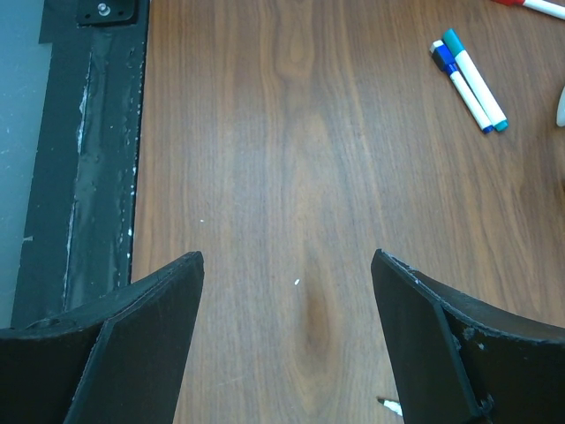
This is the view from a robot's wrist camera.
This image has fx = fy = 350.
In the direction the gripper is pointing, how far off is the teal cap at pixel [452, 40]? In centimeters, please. 29.3
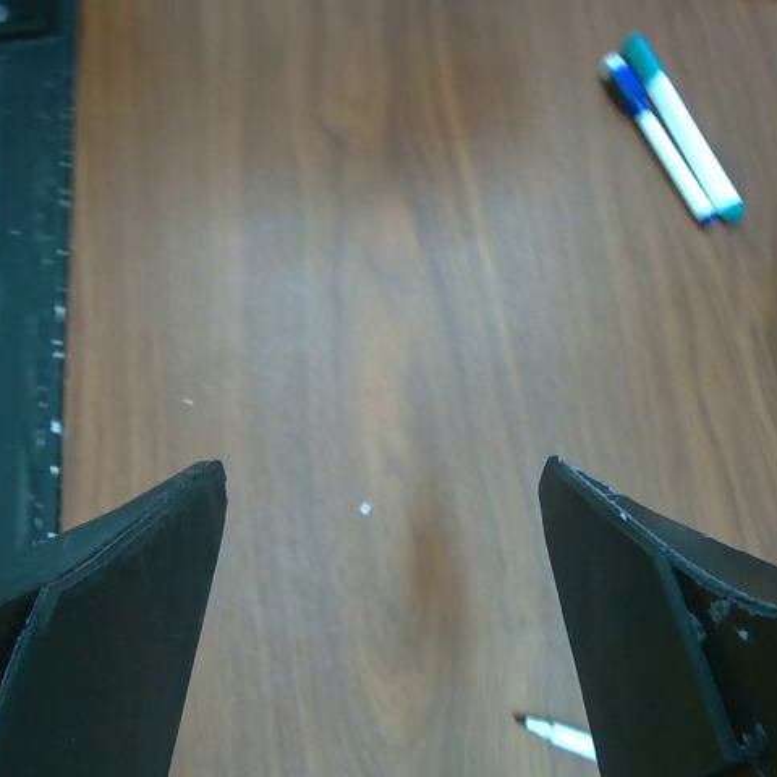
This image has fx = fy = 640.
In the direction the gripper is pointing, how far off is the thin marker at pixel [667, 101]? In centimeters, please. 27.2
